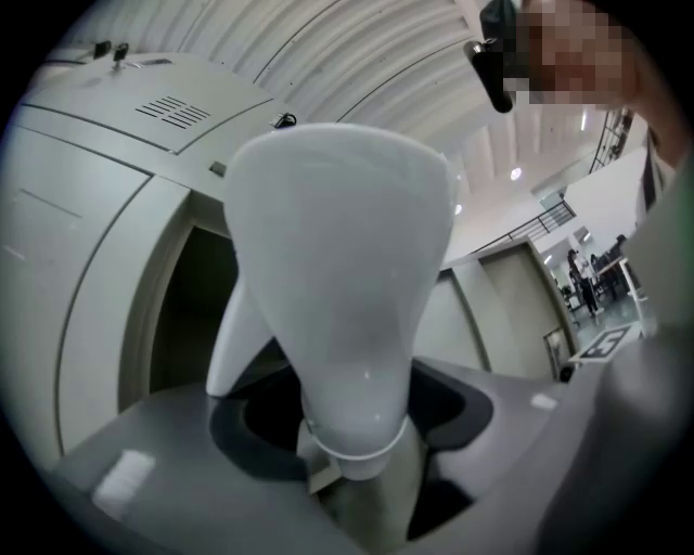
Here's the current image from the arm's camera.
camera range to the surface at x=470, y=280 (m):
0.200
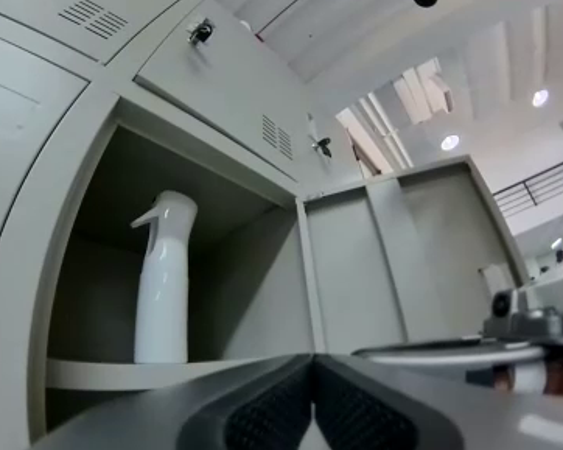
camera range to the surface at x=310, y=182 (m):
0.387
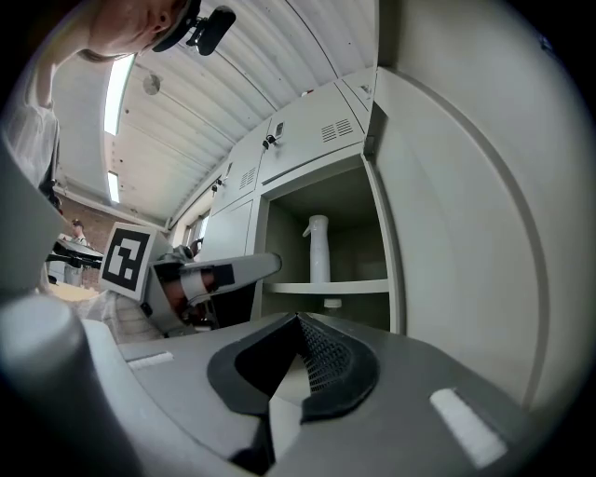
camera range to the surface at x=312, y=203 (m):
0.383
